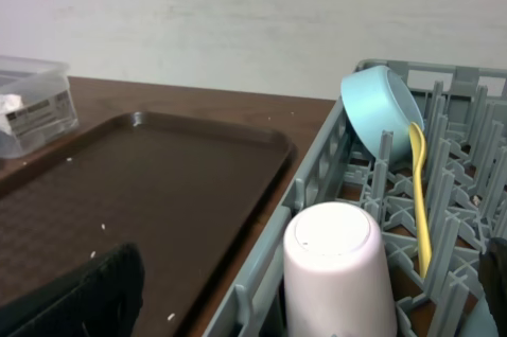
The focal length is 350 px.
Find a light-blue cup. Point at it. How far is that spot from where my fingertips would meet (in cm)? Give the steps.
Where the fingertips would meet: pixel (304, 271), depth ≈ 9.5 cm
Light-blue cup: pixel (380, 105), depth ≈ 35.3 cm
Ahead = object depth − fingertip depth = 35.3 − 9.5 = 25.8 cm
Right of the fingertips ≈ 7.7 cm
Down from the fingertips ≈ -7.5 cm
Total distance = √(ahead² + right² + down²) = √(25.8² + 7.7² + (-7.5)²) = 27.9 cm
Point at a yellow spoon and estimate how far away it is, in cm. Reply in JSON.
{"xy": [418, 142], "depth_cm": 34.5}
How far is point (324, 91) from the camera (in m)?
0.62
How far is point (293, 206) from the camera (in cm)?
24.7
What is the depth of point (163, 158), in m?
0.45
